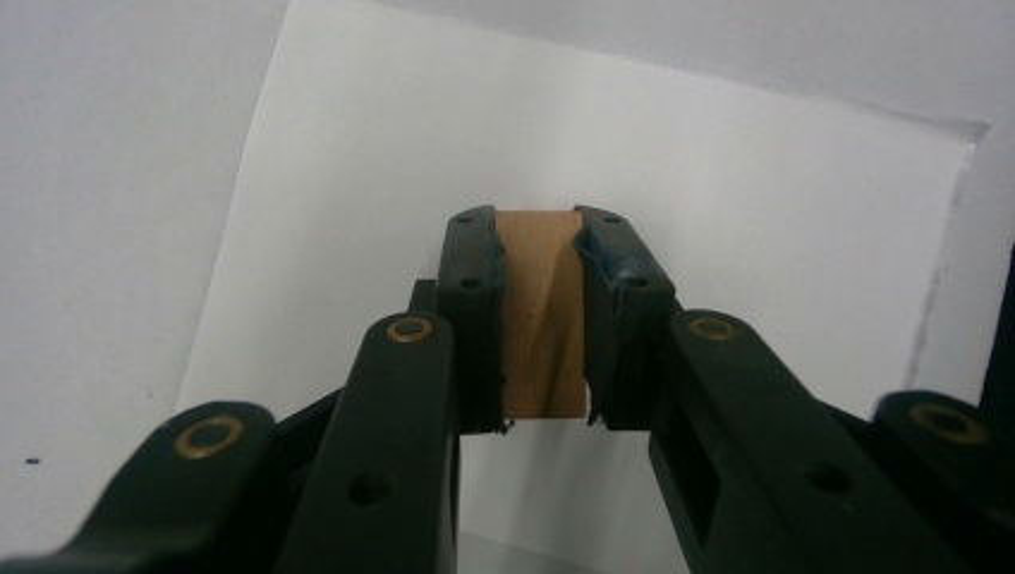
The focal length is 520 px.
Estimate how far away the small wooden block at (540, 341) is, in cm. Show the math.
Actual span ≈ 4.0 cm
Edges: (539, 211), (542, 416)
Span in the image = √((542 - 539)² + (416 - 211)²) = 205 px
Distance = focal length · actual span / span in the image = 520 · 4.0 / 205 = 10.1 cm
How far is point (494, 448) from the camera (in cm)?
11.0
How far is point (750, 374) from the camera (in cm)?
6.8
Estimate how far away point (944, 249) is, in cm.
10.6
